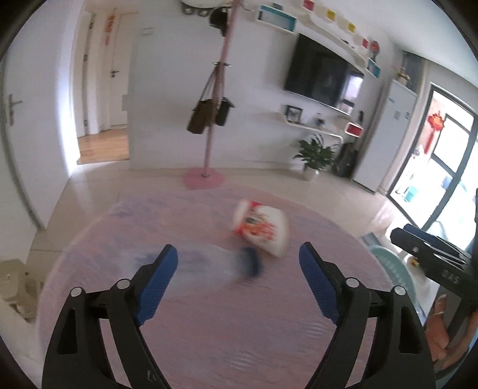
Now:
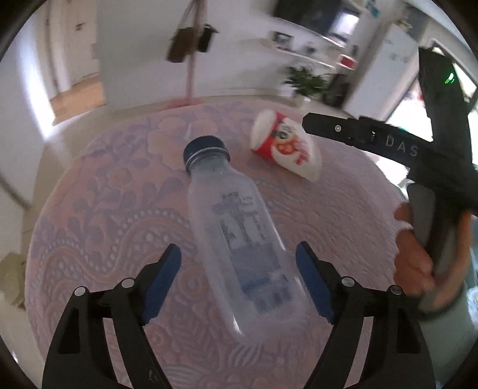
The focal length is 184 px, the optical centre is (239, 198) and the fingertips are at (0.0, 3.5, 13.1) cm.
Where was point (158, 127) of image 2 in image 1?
[167, 204]
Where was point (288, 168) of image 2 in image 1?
[258, 245]
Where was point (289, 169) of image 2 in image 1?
[258, 246]
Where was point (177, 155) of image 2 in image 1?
[178, 228]
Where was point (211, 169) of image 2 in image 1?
[198, 241]
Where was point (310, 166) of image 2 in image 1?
[276, 244]
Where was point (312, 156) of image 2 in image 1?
[280, 237]
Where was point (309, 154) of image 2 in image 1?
[276, 235]
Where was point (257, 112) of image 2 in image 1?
[239, 201]
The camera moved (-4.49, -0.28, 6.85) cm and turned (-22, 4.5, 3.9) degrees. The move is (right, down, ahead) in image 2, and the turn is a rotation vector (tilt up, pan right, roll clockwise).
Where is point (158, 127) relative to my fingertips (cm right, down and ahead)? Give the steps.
Match in image 1: (167, 204)
Lens distortion: too large to triangulate
Estimated depth ≈ 19.0 cm
Right of the camera ≈ -9.5 cm
Down from the camera ≈ -8.4 cm
Offset = (right, down, depth) − fingertips = (-9.5, -8.4, 19.0) − (0.0, 3.5, 13.1) = (-9.5, -11.9, 5.9) cm
Would the fingertips close on that exact spot? no
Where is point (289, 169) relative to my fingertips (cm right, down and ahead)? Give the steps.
Match in image 1: (258, 246)
Lens distortion: small
Corrected for the turn = (258, 246) rotated by (22, -4.5, -3.9) degrees = (244, 173)
Disparity in x = 244 − 289 = -45 px
Pixels from centre = 244 − 239 = 5 px
Depth = (focal length × move right − pixels from centre × move ahead) ÷ disparity = (184 × (-4.49) − 5 × 6.85) ÷ (-45) = (-826.16 − 34.25) ÷ (-45) = -860.41 ÷ (-45) = 19.1 cm
Right of the camera ≈ 5.4 cm
Down from the camera ≈ -3.1 cm
Offset = (right, down, depth) − fingertips = (5.4, -3.1, 19.1) − (0.0, 3.5, 13.1) = (5.4, -6.6, 6.0) cm
Would the fingertips close on that exact spot? no
